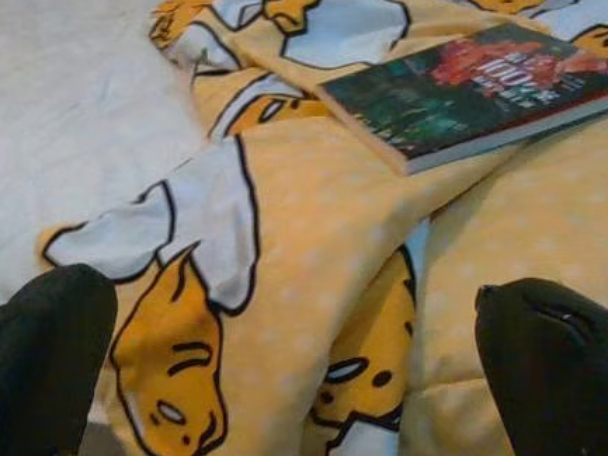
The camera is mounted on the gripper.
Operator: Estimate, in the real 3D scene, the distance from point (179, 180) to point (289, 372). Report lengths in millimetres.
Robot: About 212 mm apart.
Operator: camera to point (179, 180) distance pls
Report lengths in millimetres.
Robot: Close to 476 mm.
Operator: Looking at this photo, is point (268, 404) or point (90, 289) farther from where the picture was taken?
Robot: That would be point (268, 404).
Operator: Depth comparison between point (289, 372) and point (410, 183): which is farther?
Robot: Probably point (410, 183).
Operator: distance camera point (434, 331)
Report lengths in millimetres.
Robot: About 355 mm from the camera.
